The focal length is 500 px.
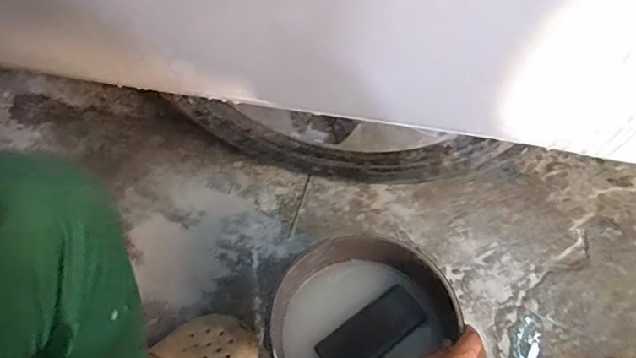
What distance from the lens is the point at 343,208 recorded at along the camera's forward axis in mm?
932

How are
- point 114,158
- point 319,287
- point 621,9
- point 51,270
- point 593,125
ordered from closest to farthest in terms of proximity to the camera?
1. point 621,9
2. point 51,270
3. point 593,125
4. point 319,287
5. point 114,158

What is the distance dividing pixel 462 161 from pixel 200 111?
0.44 m

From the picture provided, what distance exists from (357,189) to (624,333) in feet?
1.60

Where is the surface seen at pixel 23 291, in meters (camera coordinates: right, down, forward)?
(-0.257, 0.098, 0.424)

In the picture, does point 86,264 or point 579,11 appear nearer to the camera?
point 579,11

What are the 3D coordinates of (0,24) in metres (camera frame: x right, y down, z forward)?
(-0.381, -0.186, 0.590)

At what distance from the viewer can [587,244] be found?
2.849ft

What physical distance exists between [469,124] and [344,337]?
0.30 meters

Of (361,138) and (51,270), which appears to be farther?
(361,138)

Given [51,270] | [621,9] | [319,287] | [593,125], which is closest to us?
[621,9]

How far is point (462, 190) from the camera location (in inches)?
36.66

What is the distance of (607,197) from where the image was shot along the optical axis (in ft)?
3.04

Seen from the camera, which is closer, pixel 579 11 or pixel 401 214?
pixel 579 11

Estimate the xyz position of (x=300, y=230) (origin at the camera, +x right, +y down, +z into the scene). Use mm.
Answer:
(-33, 94, 918)

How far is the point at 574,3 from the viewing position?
0.39m

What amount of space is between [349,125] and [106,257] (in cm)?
47.6

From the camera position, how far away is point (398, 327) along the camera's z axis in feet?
2.08

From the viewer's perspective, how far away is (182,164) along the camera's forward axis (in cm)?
100.1

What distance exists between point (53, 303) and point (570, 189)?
0.84 metres

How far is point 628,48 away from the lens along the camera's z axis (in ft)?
1.34

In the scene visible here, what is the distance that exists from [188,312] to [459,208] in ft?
1.69

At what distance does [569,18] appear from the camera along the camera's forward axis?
40.0cm
